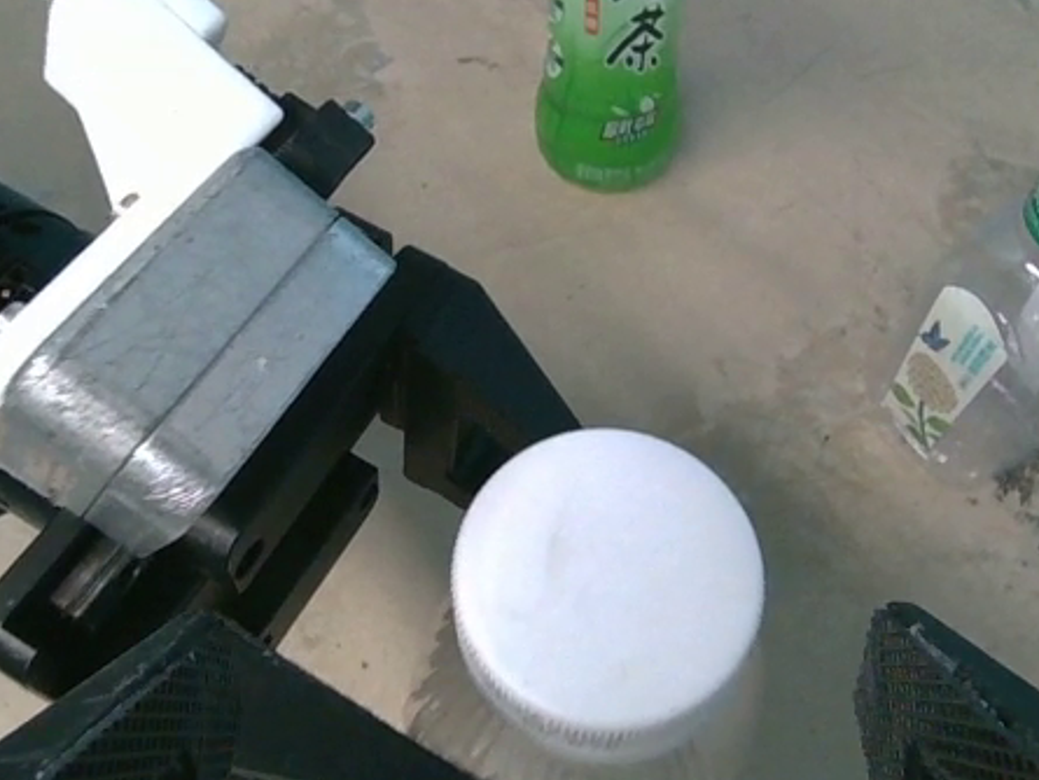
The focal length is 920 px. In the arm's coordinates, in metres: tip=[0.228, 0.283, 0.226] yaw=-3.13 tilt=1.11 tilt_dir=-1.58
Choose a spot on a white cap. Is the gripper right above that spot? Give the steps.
White cap: pixel (608, 592)
Going straight down, the gripper lands at: (544, 682)
Gap right in the image ≈ 0.007 m
Gap up in the image ≈ 0.010 m
Image right, in the arm's axes = (cos(yaw), sin(yaw)) = (cos(-3.13), sin(-3.13)) = (-1.000, -0.012)
Image up, in the arm's axes = (-sin(yaw), cos(yaw)) = (0.012, -1.000)
Move = gap right * image right + gap up * image up = 0.007 * (-1.000, -0.012) + 0.010 * (0.012, -1.000) = (-0.007, -0.010) m
Goal = tip + move = (0.228, 0.283) + (-0.007, -0.010) = (0.221, 0.273) m
Length of the move = sqrt((-0.007)^2 + (-0.010)^2) = 0.012 m
Lined up (within 0.02 m)? 0.012 < 0.02, so yes
